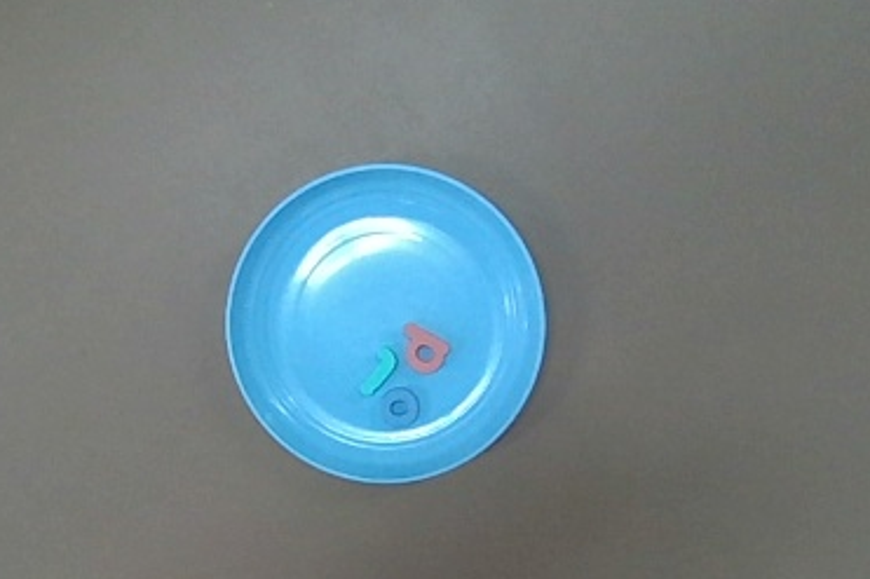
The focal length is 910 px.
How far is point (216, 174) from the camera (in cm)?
57.9
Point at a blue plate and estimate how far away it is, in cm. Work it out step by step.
Position in the image: (385, 303)
Edge pixels: (273, 211), (499, 436)
Size in pixels = √((499 − 273)² + (436 − 211)²) = 319 px
Actual size ≈ 19.9 cm
Distance from the camera = focal length × actual size ÷ size in pixels = 910 × 19.9 ÷ 319 = 56.8 cm
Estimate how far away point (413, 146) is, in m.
0.57
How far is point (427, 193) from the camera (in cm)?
55.7
